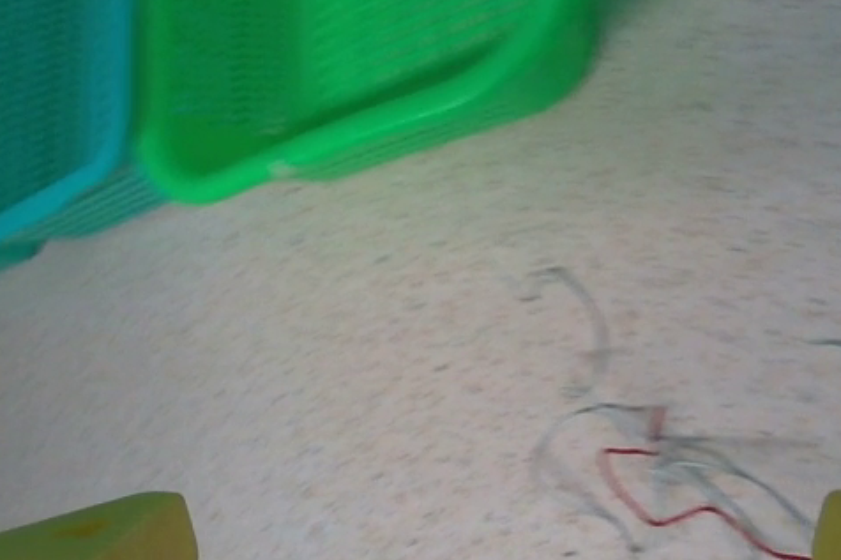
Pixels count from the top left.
Query: Required end-effector translation to the green basket at pixel (361, 2) in m?
Result: left: 0.084 metres / up: 0.032 metres / forward: 0.388 metres
